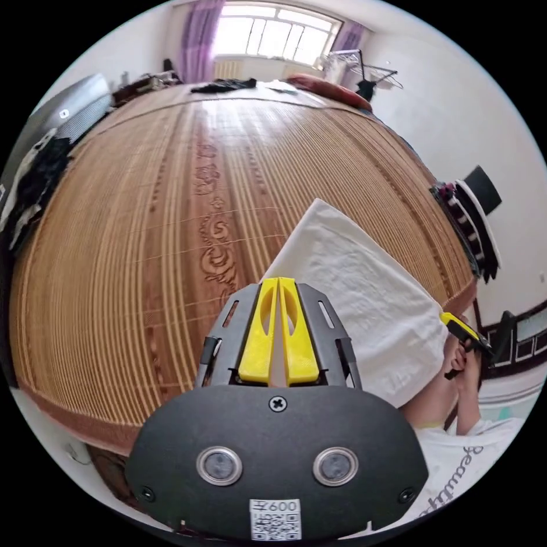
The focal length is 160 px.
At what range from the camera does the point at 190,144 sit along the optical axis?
1.048ft

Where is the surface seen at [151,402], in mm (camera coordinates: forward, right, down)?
(133, -155, 160)

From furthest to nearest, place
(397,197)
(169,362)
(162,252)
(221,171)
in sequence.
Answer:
(397,197), (221,171), (162,252), (169,362)

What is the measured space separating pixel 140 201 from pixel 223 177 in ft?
0.553

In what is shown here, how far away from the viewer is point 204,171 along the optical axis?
0.279 m

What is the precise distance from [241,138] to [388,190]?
44.4cm

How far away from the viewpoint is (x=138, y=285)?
187 mm

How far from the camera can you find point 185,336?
175 millimetres

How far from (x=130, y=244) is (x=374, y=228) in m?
0.463

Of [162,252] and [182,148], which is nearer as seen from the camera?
[162,252]

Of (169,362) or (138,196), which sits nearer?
(169,362)

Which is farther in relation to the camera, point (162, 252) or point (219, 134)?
point (219, 134)

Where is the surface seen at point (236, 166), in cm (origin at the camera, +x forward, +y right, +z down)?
(29.7, -7.8, -22.0)

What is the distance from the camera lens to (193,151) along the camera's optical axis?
0.307 m

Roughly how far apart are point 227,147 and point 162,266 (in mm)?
323

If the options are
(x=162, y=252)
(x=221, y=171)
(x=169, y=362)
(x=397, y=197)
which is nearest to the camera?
(x=169, y=362)

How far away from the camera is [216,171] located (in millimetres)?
284

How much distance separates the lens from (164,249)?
0.695 feet

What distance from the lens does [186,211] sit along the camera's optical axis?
23.6 cm

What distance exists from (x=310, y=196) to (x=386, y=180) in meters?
0.342

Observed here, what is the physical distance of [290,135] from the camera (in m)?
0.402

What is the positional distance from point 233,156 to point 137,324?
0.369 m

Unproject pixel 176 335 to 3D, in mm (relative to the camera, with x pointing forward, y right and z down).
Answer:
(174, -119, 75)
